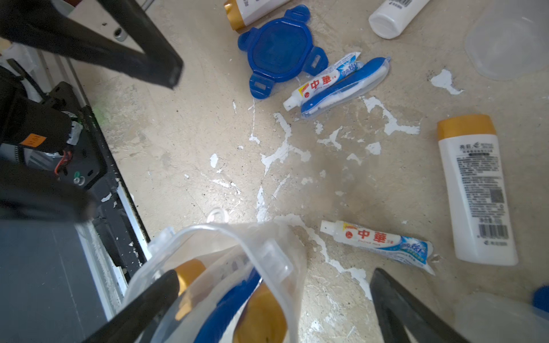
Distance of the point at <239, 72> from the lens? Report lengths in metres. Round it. Depth: 0.27 m.
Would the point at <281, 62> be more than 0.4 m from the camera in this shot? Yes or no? No
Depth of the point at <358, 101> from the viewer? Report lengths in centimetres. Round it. Roughly 22 cm from the viewpoint.
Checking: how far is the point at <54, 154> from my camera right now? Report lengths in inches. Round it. It's about 12 in away.
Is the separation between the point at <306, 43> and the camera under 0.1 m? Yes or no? No
